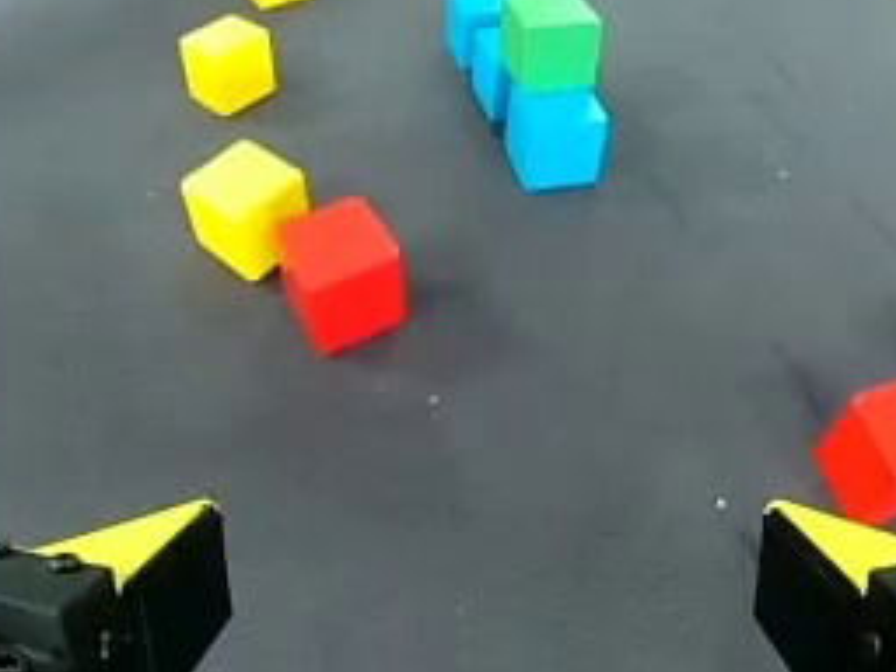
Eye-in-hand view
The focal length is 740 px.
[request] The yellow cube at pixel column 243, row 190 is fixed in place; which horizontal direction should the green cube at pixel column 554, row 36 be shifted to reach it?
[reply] left
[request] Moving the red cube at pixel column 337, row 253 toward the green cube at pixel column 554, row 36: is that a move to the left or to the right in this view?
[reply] right
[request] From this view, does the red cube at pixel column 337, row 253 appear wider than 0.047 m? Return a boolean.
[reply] false
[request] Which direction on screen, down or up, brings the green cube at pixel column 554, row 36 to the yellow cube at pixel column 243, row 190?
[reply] down
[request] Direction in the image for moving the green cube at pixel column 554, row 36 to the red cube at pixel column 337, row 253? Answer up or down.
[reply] down
